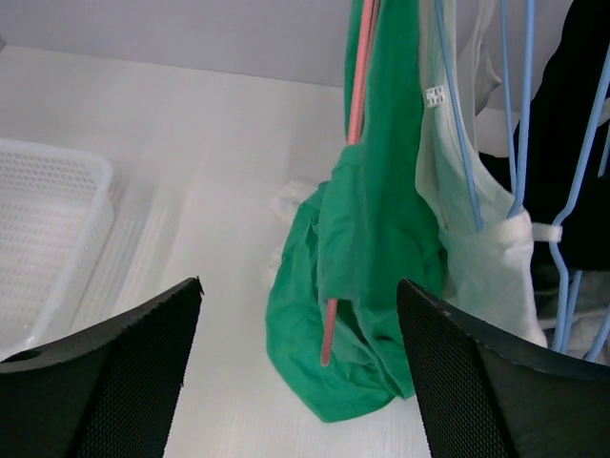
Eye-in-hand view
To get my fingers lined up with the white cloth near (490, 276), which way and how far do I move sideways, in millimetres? right 101
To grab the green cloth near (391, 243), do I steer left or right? right
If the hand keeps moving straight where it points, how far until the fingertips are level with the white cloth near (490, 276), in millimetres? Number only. 27
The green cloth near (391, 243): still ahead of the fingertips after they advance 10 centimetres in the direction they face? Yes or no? Yes.
